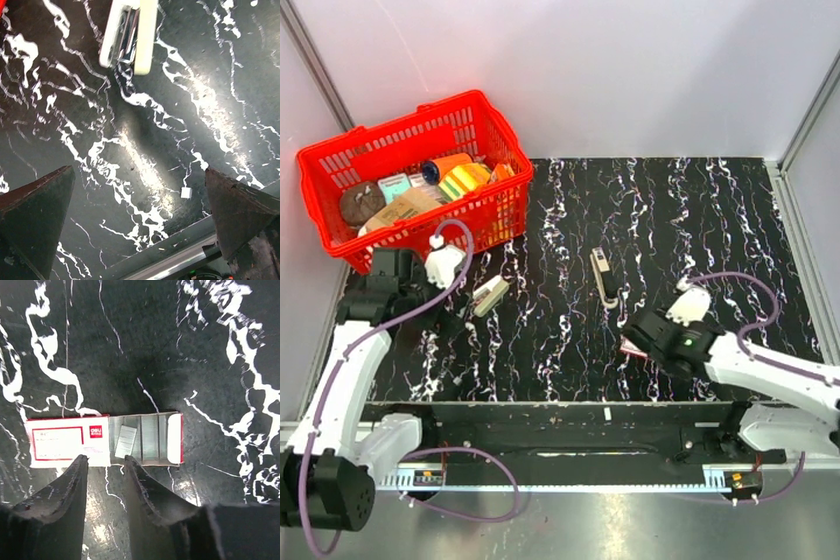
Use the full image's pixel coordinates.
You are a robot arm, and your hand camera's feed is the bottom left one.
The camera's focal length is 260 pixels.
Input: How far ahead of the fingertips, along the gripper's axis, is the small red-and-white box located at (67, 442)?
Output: I'd say 4.3 centimetres.
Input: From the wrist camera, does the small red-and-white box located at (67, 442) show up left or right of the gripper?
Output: Hmm, left.
